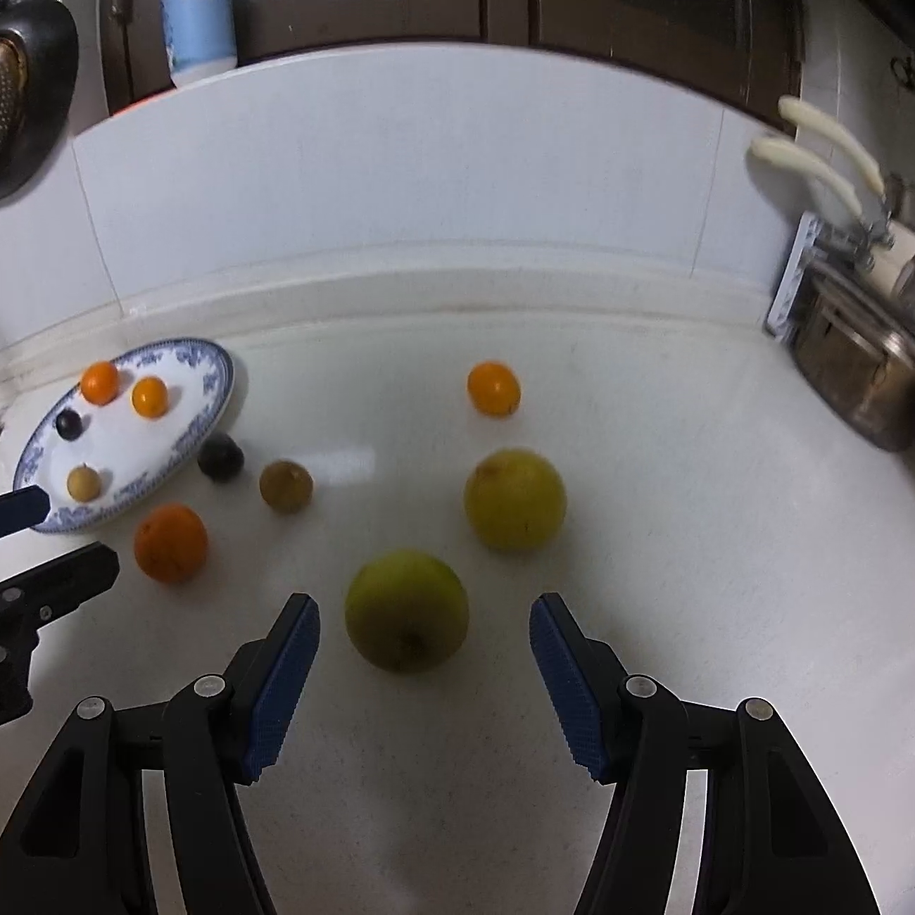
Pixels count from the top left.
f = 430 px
**A list sorted from nearest to farthest from the camera puts the smaller mandarin at (150, 392) before the green round fruit at (408, 604). Is that order correct or wrong?**
wrong

**If a lamp at the camera lit two equally pale objects, which would get more light, the small orange at (169, 545) or the smaller mandarin at (150, 392)?**
the small orange

**Reading the objects left to right like words in a sentence, does the smaller mandarin at (150, 392) come after or before the green round fruit at (408, 604)?**
before

**If this photo is mirrored horizontally, which side of the green round fruit at (408, 604) will the smaller mandarin at (150, 392) be on, left or right?**
right

**If the picture loses rows of pixels from its top, does the green round fruit at (408, 604) outlast the smaller mandarin at (150, 392)?**
yes

